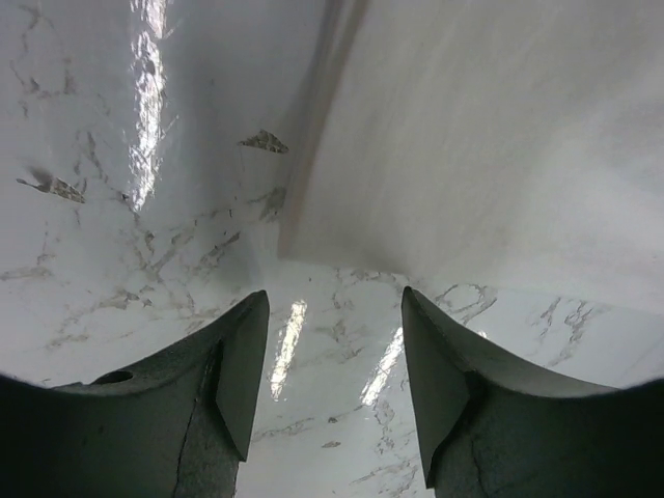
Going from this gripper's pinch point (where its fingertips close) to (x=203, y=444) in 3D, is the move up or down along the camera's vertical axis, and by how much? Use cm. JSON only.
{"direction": "down", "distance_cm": 2.0}

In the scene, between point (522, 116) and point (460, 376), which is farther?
point (522, 116)

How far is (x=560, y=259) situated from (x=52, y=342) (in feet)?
0.70

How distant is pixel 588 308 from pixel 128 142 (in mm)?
214

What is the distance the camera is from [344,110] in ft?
0.41

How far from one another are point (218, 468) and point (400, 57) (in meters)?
0.12

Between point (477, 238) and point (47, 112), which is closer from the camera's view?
point (47, 112)

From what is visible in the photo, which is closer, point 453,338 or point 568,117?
point 453,338

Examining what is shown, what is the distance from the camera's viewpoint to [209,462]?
83 millimetres

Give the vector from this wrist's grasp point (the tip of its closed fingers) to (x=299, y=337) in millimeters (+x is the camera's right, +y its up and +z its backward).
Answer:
(-15, -20, -29)

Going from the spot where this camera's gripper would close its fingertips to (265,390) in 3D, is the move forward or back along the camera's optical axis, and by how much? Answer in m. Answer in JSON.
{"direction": "forward", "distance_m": 0.046}

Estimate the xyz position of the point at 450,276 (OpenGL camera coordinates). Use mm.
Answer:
(48, -11, -172)

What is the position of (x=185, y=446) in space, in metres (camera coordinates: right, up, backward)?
(-0.027, -0.034, -0.070)

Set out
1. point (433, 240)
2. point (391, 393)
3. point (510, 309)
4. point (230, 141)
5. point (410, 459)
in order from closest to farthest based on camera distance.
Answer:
point (230, 141)
point (433, 240)
point (510, 309)
point (391, 393)
point (410, 459)

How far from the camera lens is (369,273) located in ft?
0.54

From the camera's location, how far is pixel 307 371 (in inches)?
7.58

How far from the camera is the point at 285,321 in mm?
171

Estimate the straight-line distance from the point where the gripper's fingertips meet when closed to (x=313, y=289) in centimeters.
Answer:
1.7

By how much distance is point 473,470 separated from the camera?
0.07m

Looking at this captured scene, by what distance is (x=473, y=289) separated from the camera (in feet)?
0.59

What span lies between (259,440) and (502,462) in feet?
0.61

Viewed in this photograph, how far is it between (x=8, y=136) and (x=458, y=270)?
6.26 inches

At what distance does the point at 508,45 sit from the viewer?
0.398 ft

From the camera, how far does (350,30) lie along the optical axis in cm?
11.2

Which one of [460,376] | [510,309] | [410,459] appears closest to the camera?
[460,376]

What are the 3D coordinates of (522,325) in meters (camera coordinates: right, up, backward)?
(0.091, -0.037, -0.200)

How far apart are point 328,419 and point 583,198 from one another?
0.16 meters
